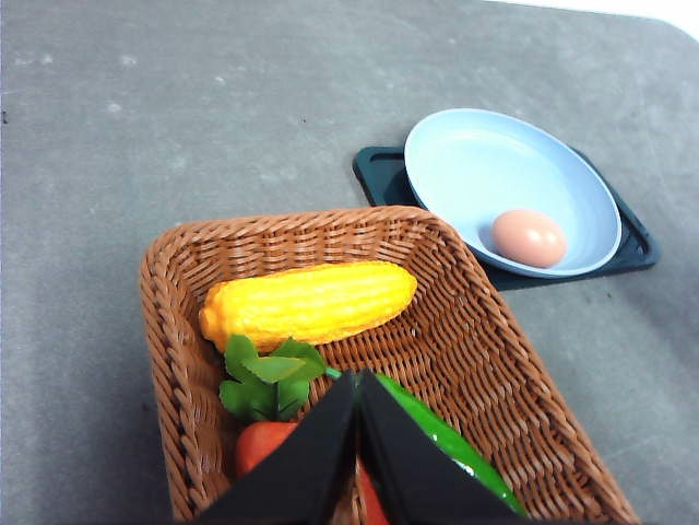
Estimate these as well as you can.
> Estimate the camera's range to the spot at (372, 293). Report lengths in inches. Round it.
Around 12 inches
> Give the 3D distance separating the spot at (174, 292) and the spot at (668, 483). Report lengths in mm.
Around 336 millimeters
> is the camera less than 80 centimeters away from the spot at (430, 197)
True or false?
True
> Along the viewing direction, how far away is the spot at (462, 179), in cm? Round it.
Around 47 centimeters
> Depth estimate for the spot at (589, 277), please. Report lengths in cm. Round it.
Around 44 centimeters
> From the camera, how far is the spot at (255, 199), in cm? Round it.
Around 39 centimeters
